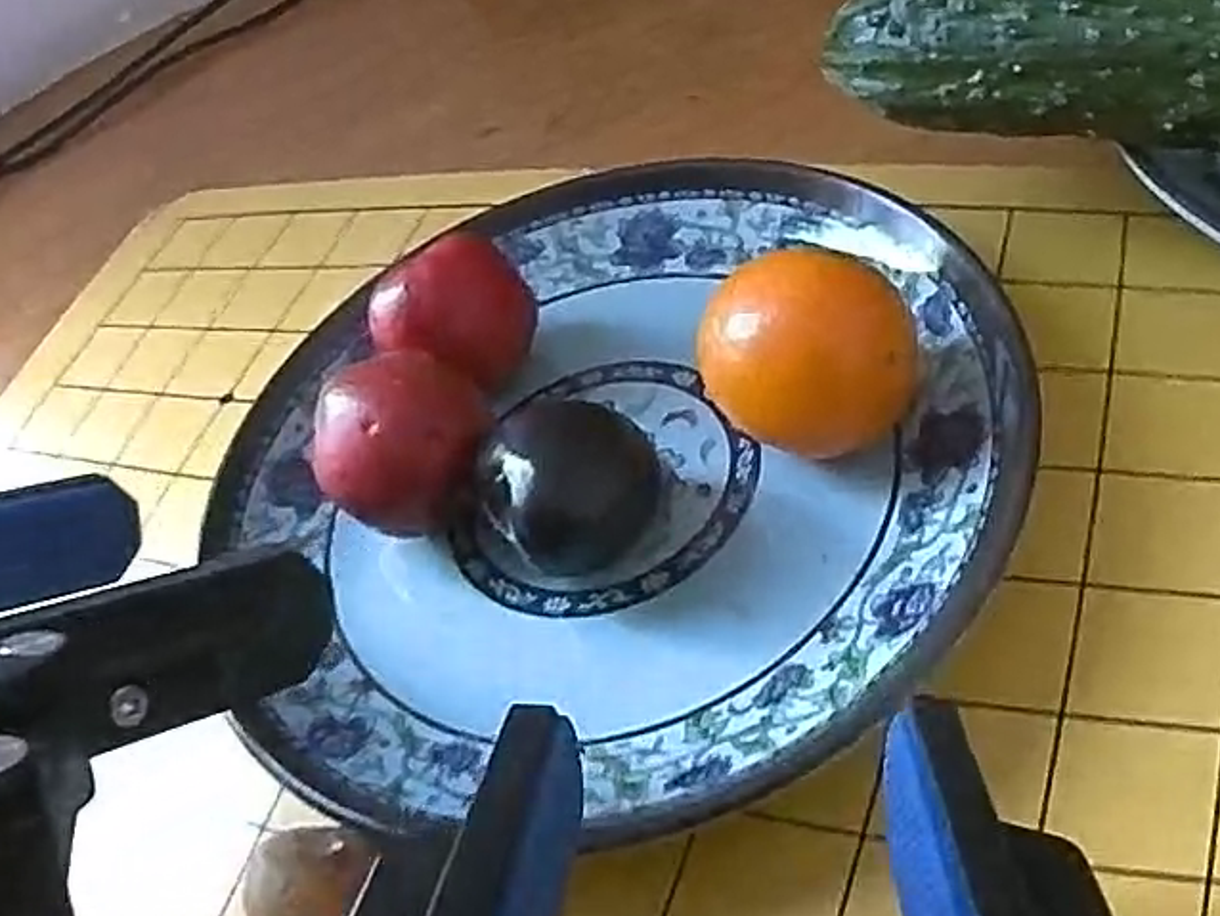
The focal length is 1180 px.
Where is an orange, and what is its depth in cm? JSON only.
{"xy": [806, 354], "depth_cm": 17.4}
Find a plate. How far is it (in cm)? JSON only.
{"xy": [784, 605], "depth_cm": 17.6}
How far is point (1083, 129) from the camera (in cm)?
19.5
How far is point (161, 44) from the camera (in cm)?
43.5
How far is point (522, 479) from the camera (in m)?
0.175
